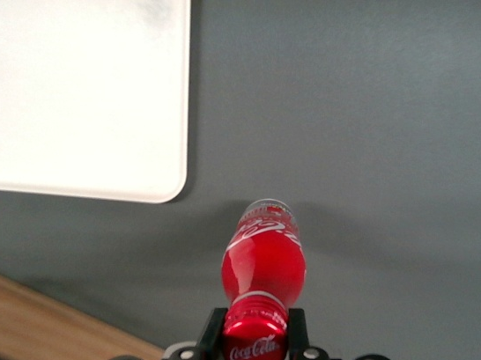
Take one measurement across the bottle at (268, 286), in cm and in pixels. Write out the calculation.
Real span ≈ 4.3 cm
Edges: (224, 286), (301, 286)
Span in the image = 301 − 224 = 77 px
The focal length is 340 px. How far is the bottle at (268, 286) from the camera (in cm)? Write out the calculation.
Depth = focal length × real span / span in the image = 340 × 4.3 / 77 = 19.0 cm
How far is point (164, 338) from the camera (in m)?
0.420
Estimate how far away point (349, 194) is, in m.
0.374
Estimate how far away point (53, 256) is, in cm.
38.7
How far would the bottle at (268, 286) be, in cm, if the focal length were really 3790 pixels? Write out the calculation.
Depth = focal length × real span / span in the image = 3790 × 4.3 / 77 = 211.6 cm
